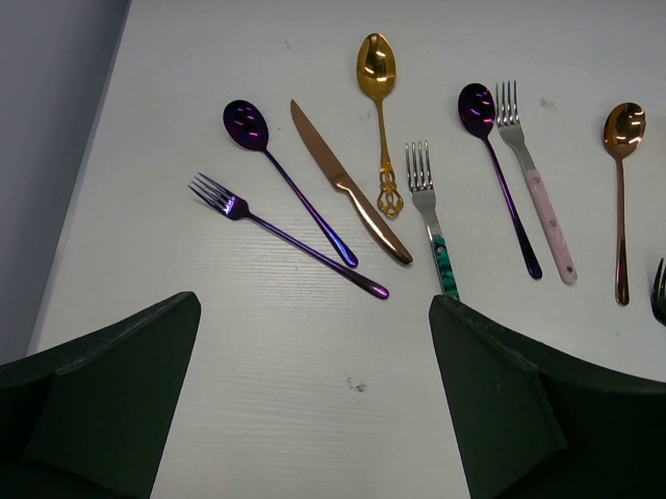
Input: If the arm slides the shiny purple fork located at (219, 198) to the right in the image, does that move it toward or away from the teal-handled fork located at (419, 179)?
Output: Toward
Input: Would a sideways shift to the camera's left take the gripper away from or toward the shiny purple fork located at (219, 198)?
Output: Toward
